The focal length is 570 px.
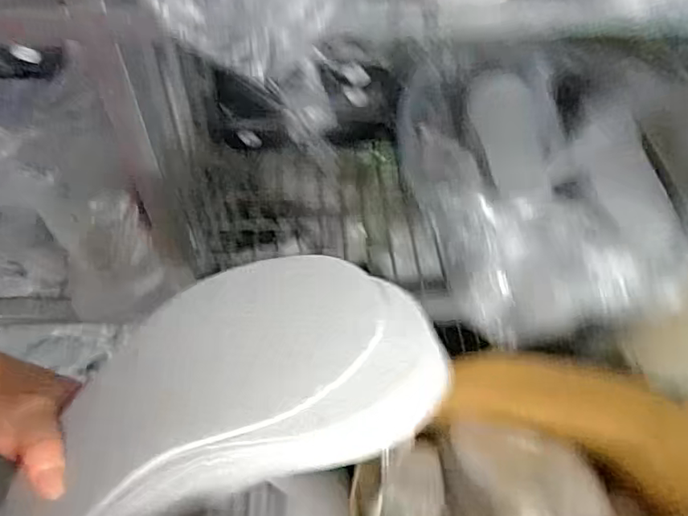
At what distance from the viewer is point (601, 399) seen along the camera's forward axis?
0.864 m

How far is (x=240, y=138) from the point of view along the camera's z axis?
0.829m

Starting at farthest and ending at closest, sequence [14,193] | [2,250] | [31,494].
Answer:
[31,494] → [2,250] → [14,193]

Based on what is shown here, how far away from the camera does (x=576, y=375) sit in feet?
2.831

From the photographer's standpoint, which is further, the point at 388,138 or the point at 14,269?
the point at 388,138

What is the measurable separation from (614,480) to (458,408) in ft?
0.805

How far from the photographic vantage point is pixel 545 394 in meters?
0.899

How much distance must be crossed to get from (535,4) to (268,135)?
52.1cm

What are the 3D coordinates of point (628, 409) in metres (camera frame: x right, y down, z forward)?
(0.395, 0.211, 0.854)

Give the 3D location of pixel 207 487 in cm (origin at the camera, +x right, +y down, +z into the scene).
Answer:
(-7.1, 11.8, 29.4)

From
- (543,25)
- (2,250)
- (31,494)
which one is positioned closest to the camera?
(543,25)

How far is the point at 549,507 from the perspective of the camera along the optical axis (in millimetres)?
890

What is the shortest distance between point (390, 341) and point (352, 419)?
0.043 m

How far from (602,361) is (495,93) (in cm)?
39.2

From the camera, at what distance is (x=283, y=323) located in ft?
0.970

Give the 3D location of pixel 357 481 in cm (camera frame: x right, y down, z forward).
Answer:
(1.7, 33.1, 87.1)

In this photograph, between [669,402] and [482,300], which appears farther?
[669,402]

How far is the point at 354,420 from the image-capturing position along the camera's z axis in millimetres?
292

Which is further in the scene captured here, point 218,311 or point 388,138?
point 388,138

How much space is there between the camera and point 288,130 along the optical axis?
81.1 centimetres

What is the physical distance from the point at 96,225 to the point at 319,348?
0.307m

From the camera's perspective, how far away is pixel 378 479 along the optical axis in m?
0.867

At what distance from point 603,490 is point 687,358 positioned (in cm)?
24.8
